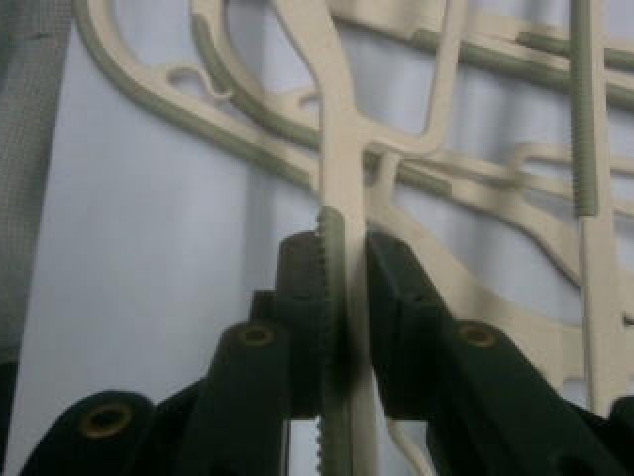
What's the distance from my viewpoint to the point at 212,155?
16.0 centimetres, roughly.

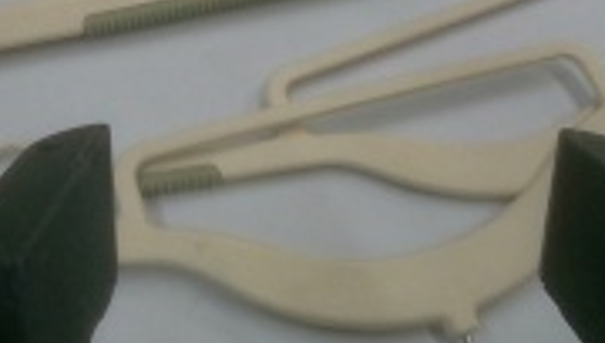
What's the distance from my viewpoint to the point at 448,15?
24.9 centimetres, roughly.

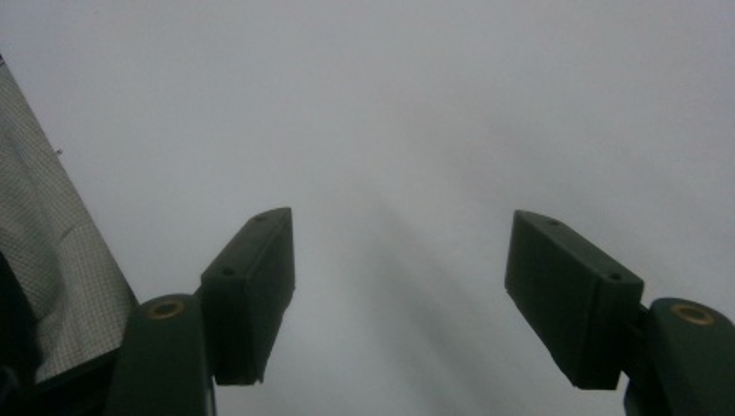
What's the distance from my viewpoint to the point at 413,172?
17.6 centimetres, roughly.

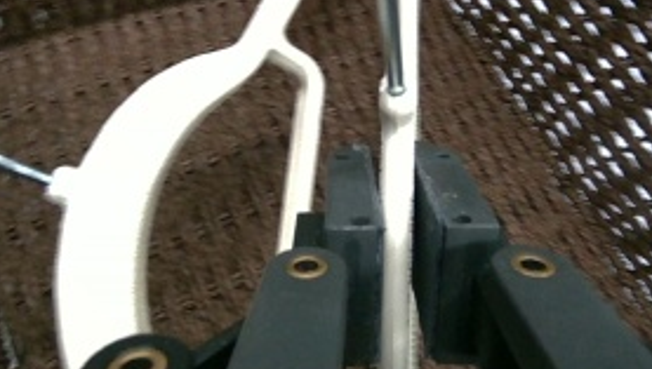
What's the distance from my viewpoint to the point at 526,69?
24.8 centimetres, roughly.

